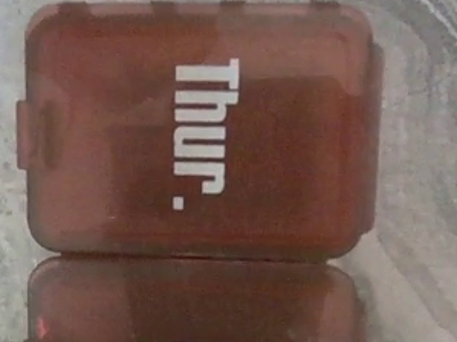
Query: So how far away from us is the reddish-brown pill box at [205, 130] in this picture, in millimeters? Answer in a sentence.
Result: The estimated depth of the reddish-brown pill box at [205, 130] from the camera is 69 millimeters.
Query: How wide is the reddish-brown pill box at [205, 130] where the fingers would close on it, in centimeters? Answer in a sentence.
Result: The estimated width of the reddish-brown pill box at [205, 130] is 2.9 centimeters.
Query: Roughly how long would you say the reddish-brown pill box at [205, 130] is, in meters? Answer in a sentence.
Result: Taking its longest dimension, the reddish-brown pill box at [205, 130] measures about 0.042 meters.
